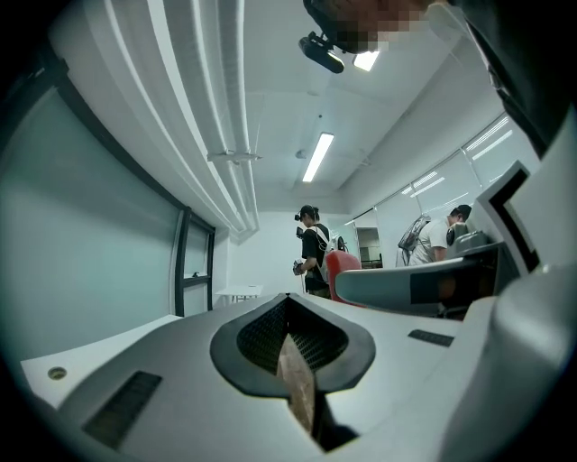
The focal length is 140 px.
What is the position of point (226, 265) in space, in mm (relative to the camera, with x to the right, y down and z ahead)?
(-1024, 587, 2155)

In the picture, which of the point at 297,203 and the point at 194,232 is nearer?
the point at 194,232

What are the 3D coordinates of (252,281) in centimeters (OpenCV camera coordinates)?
(-81.3, 117.3, 303.8)

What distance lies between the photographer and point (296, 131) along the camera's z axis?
81.63 inches

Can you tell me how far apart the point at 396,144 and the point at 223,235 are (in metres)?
3.70

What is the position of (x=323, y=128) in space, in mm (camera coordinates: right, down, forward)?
(622, -1798, 2041)

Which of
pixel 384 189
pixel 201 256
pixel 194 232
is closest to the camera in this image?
pixel 194 232

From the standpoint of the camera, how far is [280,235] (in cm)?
341.4

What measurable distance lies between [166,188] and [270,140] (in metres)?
1.94

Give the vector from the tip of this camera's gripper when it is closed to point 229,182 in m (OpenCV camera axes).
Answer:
(-0.628, -0.566, 1.241)

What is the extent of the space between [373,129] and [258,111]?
81.71 inches

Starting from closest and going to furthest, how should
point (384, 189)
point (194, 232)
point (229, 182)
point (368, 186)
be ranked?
point (229, 182)
point (194, 232)
point (384, 189)
point (368, 186)

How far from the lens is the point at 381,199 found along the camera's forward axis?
104.04 inches

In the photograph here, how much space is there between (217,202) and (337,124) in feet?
7.72

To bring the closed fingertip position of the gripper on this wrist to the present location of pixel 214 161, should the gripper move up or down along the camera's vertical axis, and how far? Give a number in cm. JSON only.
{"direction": "up", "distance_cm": 62.4}

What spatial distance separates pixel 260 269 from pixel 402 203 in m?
3.35

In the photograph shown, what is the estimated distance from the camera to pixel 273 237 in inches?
132.79

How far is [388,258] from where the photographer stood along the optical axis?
102.13 inches

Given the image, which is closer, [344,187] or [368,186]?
[368,186]

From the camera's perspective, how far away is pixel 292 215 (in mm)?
3605

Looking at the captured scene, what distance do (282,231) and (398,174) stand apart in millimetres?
2863

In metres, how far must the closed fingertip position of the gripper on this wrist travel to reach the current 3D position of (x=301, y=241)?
3.36

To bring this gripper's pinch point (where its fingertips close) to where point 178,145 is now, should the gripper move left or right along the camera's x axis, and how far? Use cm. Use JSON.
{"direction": "left", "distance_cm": 82.8}

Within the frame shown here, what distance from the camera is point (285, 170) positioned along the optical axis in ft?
10.23

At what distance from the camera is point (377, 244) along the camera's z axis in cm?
367.9

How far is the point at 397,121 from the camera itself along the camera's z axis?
174.6 cm

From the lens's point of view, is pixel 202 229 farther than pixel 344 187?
No
